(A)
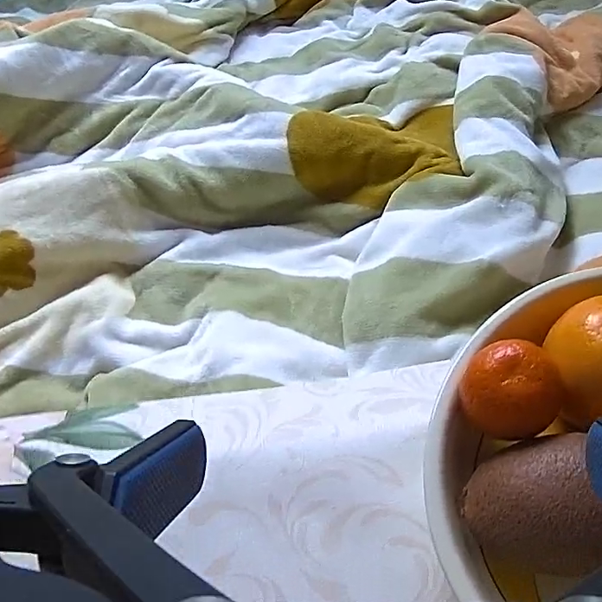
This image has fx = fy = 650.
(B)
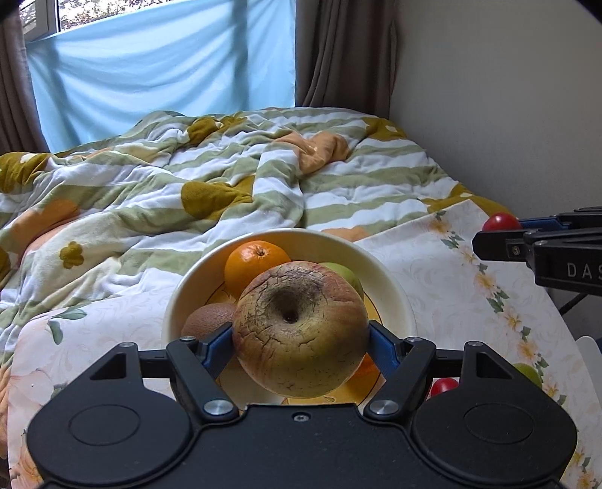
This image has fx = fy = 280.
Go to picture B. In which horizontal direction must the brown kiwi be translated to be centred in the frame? Right
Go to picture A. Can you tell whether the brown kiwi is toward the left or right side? Right
